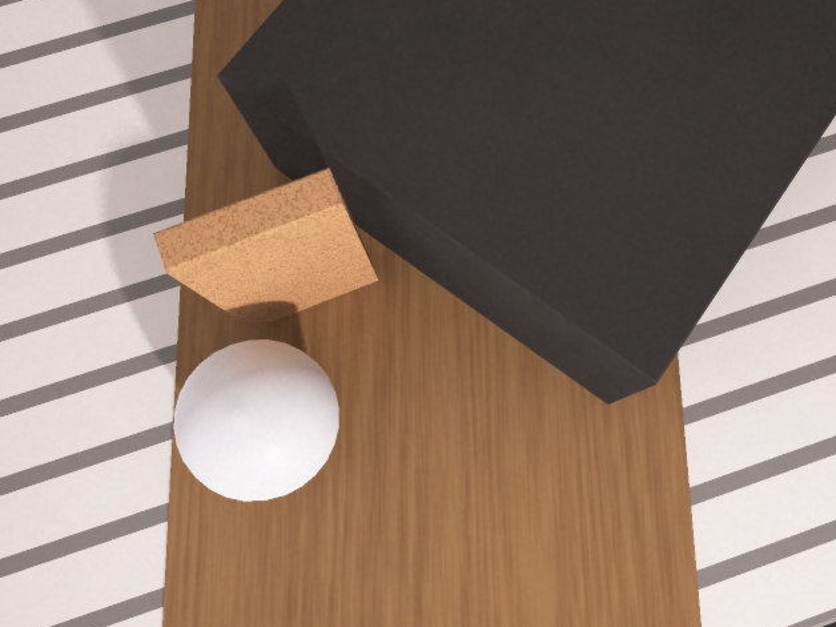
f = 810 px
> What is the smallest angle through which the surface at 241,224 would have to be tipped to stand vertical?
90 deg
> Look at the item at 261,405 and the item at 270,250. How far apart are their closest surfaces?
1.1 centimeters
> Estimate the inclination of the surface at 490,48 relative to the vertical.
90 deg
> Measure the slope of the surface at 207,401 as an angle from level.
24 deg
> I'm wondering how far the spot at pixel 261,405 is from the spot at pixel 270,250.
5.3 centimeters
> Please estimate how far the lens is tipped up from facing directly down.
11 deg
